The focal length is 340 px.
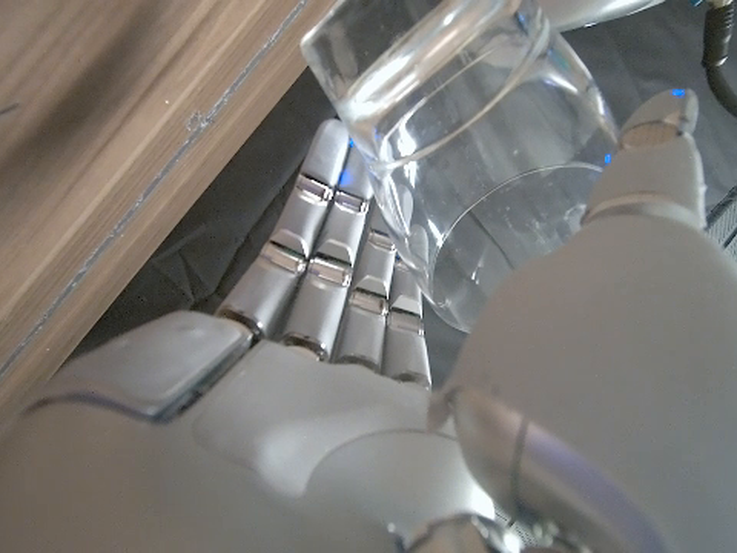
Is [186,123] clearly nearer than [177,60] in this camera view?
No

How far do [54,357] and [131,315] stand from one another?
0.122 metres

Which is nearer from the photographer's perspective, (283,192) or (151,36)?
(151,36)

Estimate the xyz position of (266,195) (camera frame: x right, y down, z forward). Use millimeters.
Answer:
(-153, -113, 534)

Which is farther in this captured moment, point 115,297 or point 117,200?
point 115,297

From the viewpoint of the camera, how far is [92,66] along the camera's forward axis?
0.125 metres

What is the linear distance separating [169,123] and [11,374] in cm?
25.4

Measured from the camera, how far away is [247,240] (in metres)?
0.541

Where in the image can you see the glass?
(489,171)

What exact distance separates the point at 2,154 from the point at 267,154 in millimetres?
429

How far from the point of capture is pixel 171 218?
0.437 meters

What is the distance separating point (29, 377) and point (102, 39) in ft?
1.308

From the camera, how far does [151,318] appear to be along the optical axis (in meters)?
0.530

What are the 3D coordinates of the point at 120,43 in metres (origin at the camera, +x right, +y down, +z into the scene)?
(-0.087, -0.076, 0.129)

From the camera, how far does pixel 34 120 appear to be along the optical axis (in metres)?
0.120

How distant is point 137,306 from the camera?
522 mm

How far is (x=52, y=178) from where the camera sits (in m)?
0.155

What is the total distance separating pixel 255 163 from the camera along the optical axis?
0.524 m
